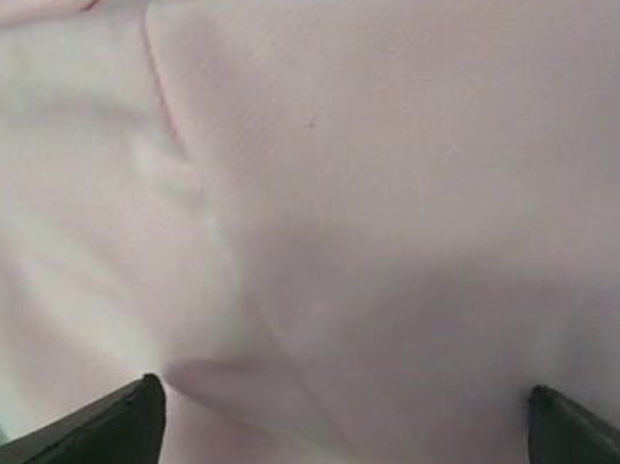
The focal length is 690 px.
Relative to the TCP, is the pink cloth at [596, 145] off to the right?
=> Yes
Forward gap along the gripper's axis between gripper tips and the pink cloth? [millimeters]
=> 26 mm
